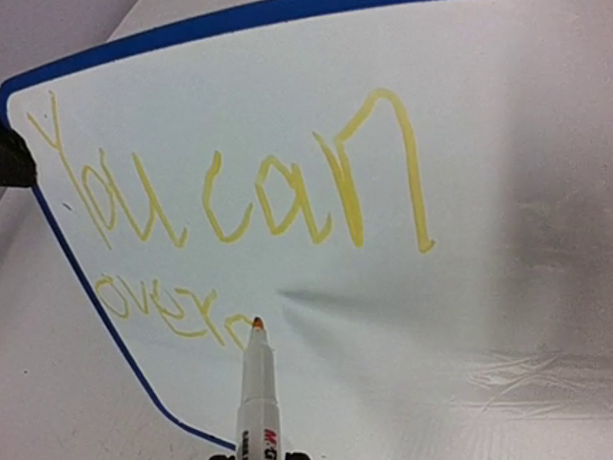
Which is nearer in depth, pixel (x=422, y=309) or pixel (x=59, y=325)?
Answer: pixel (x=422, y=309)
Is pixel (x=308, y=392) more distant from the camera than 7.5 centimetres? (Y/N)
Answer: Y
i need the depth for pixel (x=488, y=245)
[cm]
Answer: 11.1
the depth at pixel (x=324, y=380), in cm?
Answer: 17.2
What is the distance between the camera and pixel (x=476, y=395), in cm?
Answer: 14.1
Checking: how far is pixel (x=315, y=34) from my camera right now, in cm?
Answer: 10.1
Not the pixel distance, the real one: how far is pixel (x=488, y=245) from pixel (x=422, y=309), in cm?
Answer: 2.9
What's the straight distance from pixel (x=315, y=34) over to pixel (x=476, y=395), in cm?
Answer: 11.4
